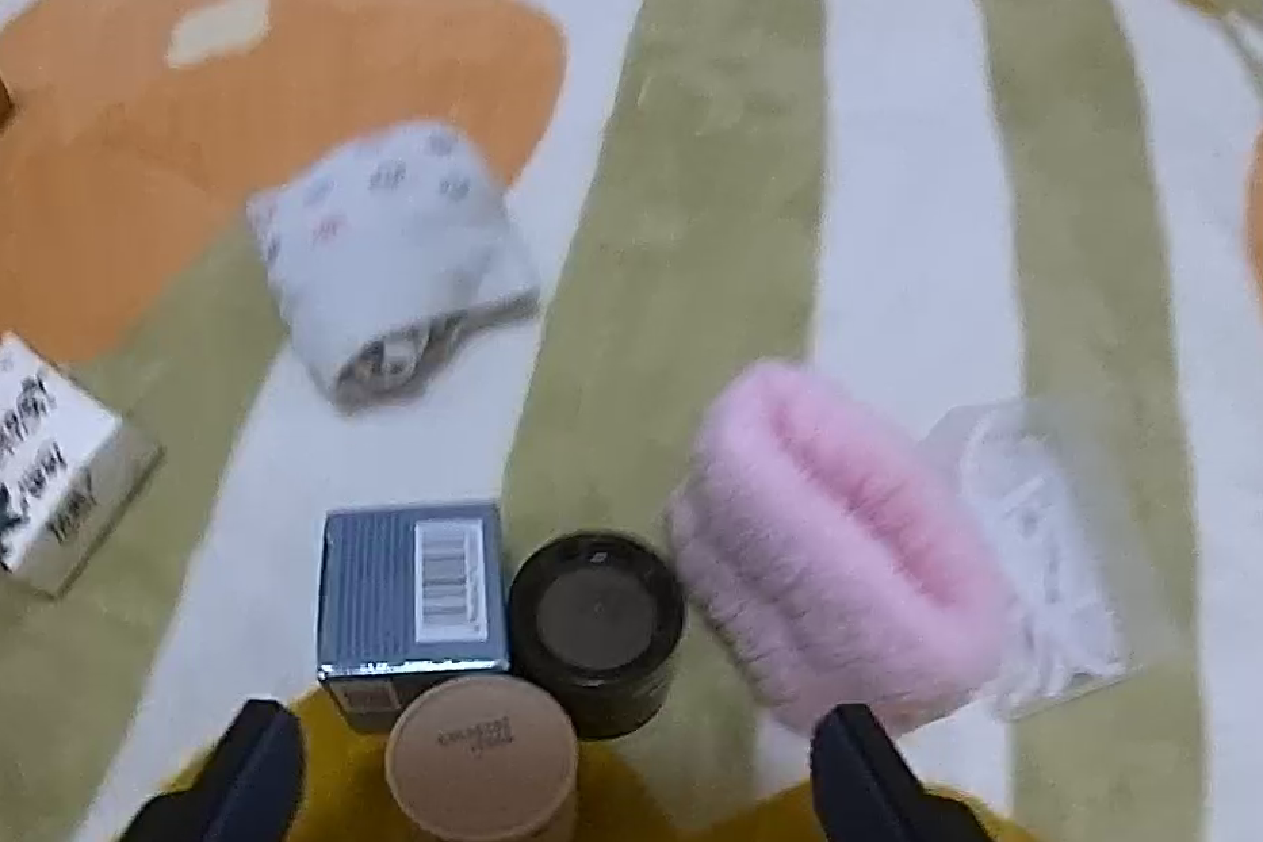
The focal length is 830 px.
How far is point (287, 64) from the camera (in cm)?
25.2
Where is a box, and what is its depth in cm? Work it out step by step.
Pixel: (410, 589)
Endpoints: (403, 507), (415, 696)
Size in pixels = sqrt((415 - 403)**2 + (696 - 507)**2) = 189 px
Physical size ~ 3.8 cm
Distance = focal length * physical size / size in pixels = 830 * 3.8 / 189 = 16.7 cm
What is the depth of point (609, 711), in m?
0.161
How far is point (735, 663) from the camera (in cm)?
18.1
